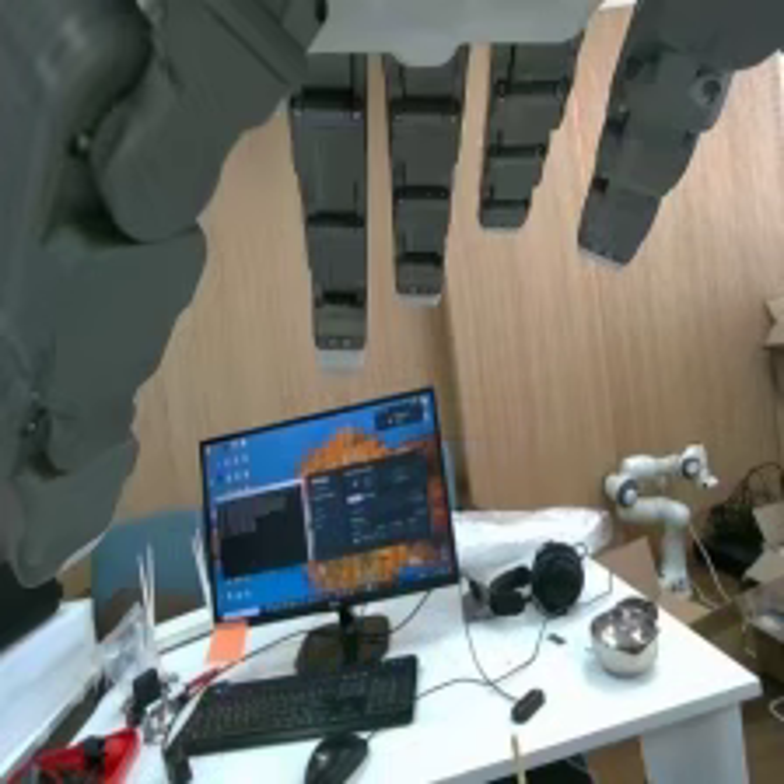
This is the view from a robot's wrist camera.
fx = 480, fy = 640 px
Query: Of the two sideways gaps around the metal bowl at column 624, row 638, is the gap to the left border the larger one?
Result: yes
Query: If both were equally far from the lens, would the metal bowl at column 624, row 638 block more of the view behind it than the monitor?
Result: no
